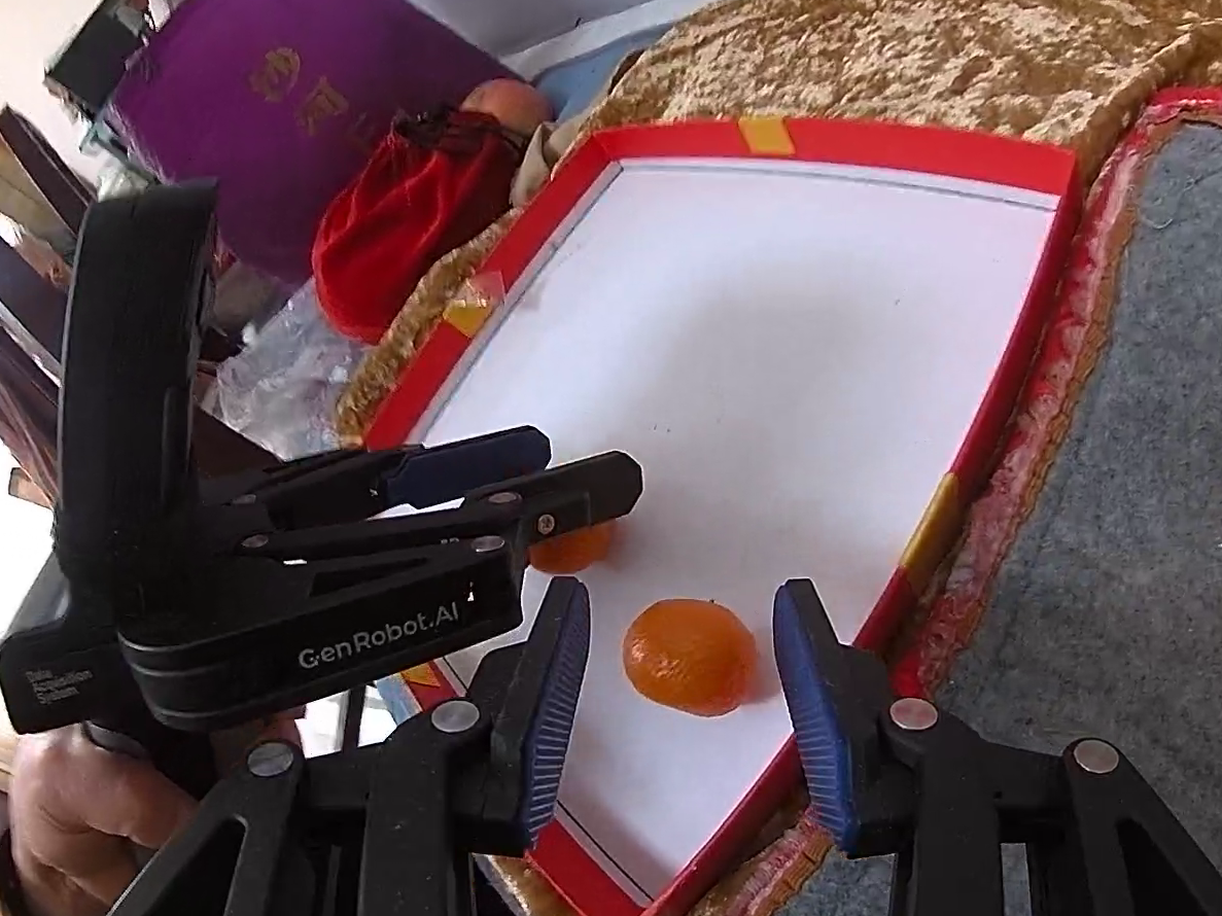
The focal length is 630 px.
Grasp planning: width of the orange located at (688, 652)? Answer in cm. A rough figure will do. 3
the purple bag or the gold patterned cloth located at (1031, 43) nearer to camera gold patterned cloth
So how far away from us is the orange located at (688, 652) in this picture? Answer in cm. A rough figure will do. 14
